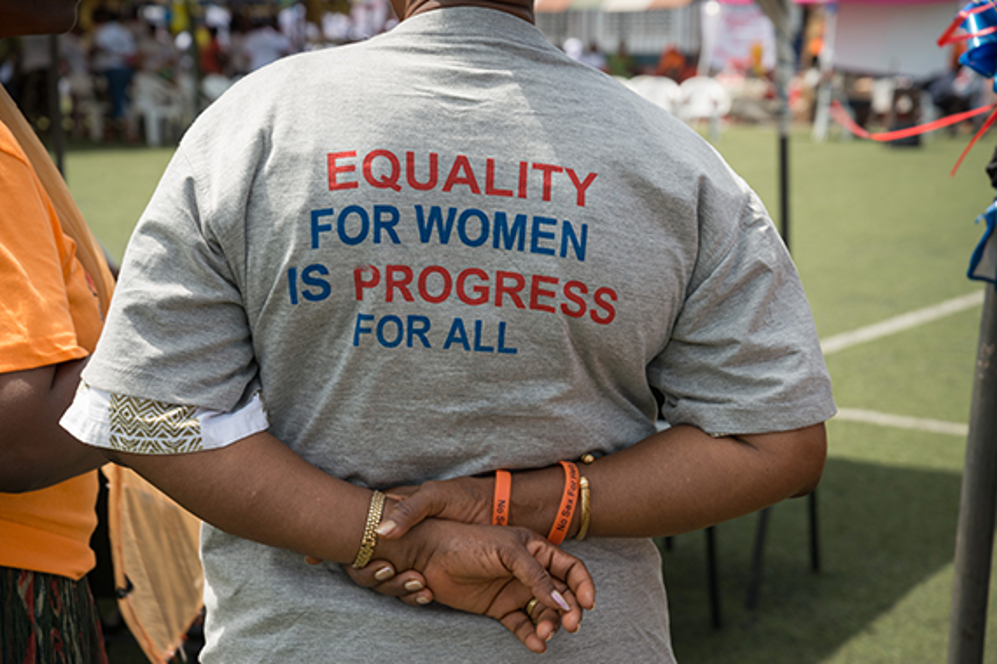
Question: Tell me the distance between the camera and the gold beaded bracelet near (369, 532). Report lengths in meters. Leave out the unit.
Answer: 1.132

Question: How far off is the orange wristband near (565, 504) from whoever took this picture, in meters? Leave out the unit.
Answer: 1.167

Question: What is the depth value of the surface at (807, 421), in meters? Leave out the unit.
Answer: 1.159

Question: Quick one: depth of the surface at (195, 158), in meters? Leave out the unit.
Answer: 1.113

